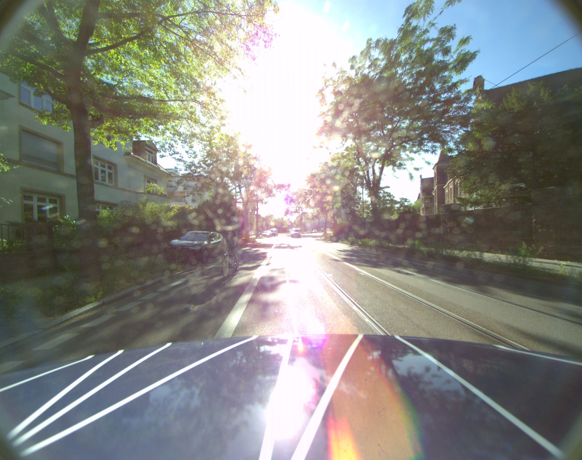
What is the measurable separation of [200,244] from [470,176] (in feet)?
60.1

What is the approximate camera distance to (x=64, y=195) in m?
12.4

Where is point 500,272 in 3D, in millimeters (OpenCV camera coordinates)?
(6834, 1328, 6695)

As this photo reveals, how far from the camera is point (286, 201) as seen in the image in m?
71.5

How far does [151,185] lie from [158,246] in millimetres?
10964

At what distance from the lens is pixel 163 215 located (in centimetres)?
1848

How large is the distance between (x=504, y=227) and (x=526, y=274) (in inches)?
187

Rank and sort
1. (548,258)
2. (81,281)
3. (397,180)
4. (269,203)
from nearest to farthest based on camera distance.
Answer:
(81,281)
(548,258)
(397,180)
(269,203)

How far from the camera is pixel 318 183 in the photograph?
25945mm

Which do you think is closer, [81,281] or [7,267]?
[81,281]

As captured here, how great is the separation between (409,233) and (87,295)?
18.8 m

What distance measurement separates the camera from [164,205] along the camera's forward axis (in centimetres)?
1886

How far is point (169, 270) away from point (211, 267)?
2.35 m

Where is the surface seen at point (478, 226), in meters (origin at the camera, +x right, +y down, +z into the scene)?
(9.91, -0.31, 10.89)

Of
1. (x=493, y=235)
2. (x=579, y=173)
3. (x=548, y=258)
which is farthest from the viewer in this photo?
(x=579, y=173)

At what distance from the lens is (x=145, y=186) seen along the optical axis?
20.0 meters

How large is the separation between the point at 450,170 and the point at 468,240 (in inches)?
274

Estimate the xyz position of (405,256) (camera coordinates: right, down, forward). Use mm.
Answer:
(6235, 1351, 11282)

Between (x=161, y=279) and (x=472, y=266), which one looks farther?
(x=472, y=266)

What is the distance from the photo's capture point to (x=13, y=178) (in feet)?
33.2

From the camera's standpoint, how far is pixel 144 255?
12.0 meters

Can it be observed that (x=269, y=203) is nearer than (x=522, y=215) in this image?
No

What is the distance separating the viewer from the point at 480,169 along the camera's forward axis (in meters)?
13.2
